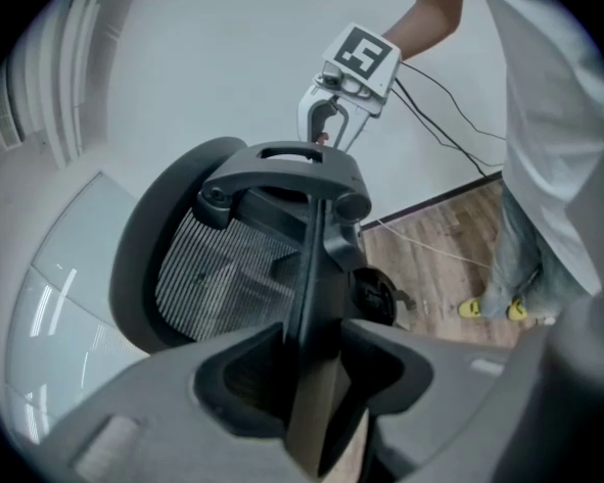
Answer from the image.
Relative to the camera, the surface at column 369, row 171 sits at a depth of 907 mm.
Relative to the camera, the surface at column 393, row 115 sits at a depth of 627 mm.
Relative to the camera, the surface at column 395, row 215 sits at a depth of 1107 mm.
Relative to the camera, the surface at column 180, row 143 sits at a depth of 878 mm.
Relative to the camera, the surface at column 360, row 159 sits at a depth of 866 mm.
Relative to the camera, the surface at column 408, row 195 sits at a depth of 970 mm.
